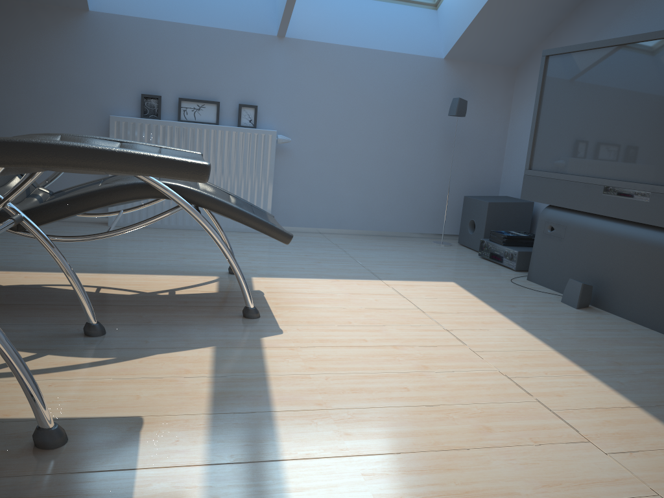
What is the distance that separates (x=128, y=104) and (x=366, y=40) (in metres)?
1.91

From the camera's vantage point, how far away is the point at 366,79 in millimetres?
4608

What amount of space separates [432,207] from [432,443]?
3.60 meters

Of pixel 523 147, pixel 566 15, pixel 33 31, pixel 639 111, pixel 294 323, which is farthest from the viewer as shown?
pixel 523 147

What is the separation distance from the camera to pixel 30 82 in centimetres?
402

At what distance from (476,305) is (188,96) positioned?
105 inches

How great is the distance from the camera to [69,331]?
211cm

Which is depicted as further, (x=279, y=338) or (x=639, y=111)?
(x=639, y=111)

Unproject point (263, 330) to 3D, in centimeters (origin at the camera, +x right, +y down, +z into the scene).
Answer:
(-27, 33, 230)

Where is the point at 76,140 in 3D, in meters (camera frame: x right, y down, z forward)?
(-0.79, -0.34, 1.78)

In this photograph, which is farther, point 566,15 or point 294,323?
point 566,15

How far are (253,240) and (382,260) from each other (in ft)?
3.23

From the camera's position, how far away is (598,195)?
3.20 meters

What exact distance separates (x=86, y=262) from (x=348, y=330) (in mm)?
1605

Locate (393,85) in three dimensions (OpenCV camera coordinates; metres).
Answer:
(0.50, -1.33, 4.68)

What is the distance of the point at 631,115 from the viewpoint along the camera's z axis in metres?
3.02

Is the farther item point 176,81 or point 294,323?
point 176,81

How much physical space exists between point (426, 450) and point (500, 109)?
13.3 ft

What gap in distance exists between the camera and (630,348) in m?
2.49

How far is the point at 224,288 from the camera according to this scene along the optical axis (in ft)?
9.40

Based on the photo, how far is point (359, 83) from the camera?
15.1 ft

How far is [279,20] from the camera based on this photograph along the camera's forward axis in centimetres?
426

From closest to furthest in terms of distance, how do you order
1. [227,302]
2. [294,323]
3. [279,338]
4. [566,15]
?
[279,338] → [294,323] → [227,302] → [566,15]
